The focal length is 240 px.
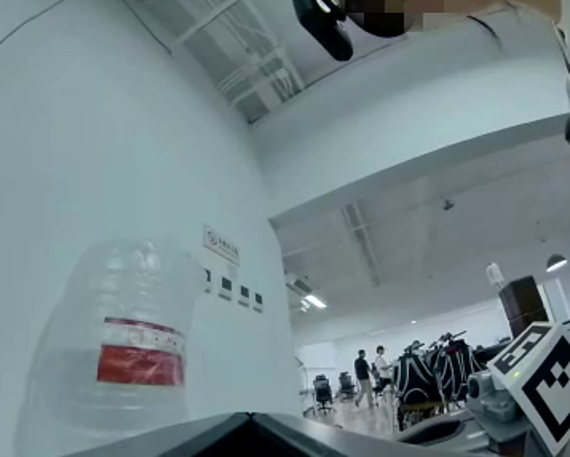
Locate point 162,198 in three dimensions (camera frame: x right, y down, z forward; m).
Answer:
(-0.458, -0.129, 0.861)

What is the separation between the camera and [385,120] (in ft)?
6.122

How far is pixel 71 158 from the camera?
551 millimetres

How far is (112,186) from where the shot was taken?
2.171 feet

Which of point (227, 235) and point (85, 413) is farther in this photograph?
point (227, 235)

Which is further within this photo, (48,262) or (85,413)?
(48,262)

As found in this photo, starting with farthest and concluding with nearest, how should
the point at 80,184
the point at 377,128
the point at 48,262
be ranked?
1. the point at 377,128
2. the point at 80,184
3. the point at 48,262

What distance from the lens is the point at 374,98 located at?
6.578 ft

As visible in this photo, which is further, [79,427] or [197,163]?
[197,163]

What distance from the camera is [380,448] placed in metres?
0.054

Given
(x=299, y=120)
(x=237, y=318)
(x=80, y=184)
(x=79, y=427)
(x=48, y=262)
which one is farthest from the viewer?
(x=299, y=120)

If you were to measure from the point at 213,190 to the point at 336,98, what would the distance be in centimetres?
163.3

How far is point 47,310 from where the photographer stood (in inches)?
13.77

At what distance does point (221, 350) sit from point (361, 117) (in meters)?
2.025

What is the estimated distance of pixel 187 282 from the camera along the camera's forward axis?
48.0 centimetres

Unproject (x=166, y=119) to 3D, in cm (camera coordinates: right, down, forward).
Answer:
(-55.1, -55.9, 109.7)

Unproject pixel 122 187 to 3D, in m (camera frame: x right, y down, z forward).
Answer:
(-0.518, -0.157, 0.697)

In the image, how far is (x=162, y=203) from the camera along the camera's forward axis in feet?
2.783

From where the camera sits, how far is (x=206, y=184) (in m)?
1.224

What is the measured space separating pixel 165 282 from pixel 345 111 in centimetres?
216.9

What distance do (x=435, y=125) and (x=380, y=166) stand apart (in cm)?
51.9

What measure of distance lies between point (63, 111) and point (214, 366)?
3.328 ft

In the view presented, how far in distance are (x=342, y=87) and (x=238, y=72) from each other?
96.2 cm
